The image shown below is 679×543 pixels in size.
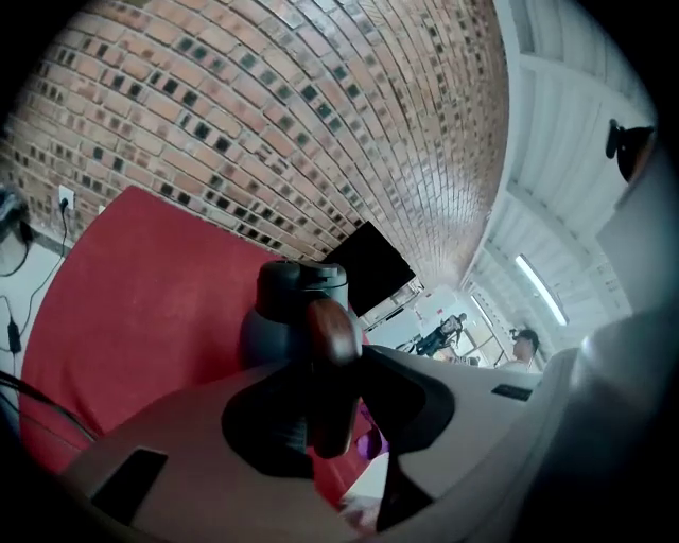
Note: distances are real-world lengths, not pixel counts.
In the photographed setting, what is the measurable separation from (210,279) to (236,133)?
1.493 ft

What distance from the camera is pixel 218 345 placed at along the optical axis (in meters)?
0.20

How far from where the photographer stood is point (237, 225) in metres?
0.60

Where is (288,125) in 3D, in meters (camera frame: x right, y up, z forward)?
(-0.149, 0.453, 0.408)

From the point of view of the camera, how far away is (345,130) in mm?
482

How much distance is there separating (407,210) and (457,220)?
844mm

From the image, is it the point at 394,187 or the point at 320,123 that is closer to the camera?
the point at 320,123

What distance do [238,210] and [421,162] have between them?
2.979 ft

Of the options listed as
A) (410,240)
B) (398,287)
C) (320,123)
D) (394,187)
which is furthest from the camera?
(410,240)

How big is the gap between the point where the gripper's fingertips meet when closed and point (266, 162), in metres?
0.60

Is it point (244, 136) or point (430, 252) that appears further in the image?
point (430, 252)

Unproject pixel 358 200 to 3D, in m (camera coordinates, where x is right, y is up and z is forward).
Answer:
(0.117, 0.319, 0.752)

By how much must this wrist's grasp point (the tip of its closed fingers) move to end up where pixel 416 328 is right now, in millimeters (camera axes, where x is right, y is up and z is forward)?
(834, -592, 1361)

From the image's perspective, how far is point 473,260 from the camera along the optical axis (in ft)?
9.59

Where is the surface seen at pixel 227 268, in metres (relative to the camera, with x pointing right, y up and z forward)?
(-0.225, -0.007, 0.302)

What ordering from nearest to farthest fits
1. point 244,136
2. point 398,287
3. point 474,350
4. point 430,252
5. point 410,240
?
point 244,136
point 398,287
point 410,240
point 430,252
point 474,350

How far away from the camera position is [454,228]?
56.33 inches

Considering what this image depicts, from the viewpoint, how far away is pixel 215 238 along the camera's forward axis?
1.056ft

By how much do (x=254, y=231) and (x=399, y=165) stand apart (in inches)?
29.52

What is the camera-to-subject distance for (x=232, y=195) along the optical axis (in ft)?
1.66

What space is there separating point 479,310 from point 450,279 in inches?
97.44

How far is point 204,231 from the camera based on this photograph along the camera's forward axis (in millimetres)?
300

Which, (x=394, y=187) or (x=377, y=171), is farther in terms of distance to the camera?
(x=394, y=187)

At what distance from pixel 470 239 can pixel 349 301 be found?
90.92 inches

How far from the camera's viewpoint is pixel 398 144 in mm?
584

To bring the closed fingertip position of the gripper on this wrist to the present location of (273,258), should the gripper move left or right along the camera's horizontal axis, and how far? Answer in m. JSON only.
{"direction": "left", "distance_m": 0.192}

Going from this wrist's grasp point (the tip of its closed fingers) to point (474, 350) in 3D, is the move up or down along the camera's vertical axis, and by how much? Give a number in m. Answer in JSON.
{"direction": "down", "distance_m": 2.704}
